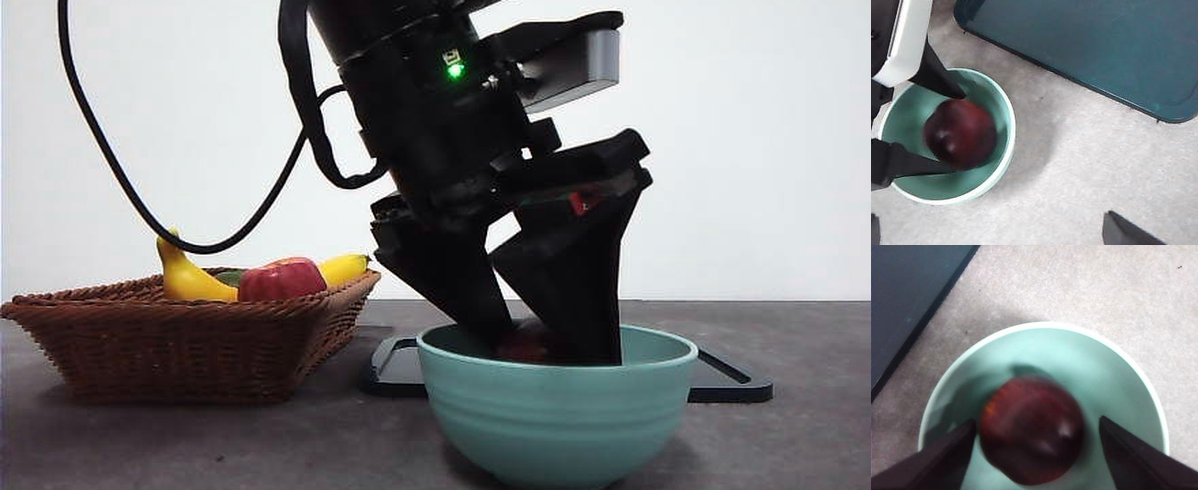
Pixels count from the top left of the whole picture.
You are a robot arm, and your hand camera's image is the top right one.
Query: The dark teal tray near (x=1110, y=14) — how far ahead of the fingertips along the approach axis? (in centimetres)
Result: About 30.0 centimetres along the axis.
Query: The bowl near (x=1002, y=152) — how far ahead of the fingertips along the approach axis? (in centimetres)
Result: About 21.0 centimetres along the axis.
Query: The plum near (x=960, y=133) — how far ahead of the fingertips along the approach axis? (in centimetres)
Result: About 19.4 centimetres along the axis.
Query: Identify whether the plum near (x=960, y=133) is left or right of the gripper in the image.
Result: Left, judging by the image.
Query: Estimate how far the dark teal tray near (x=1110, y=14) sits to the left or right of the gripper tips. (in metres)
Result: 0.115 metres right.
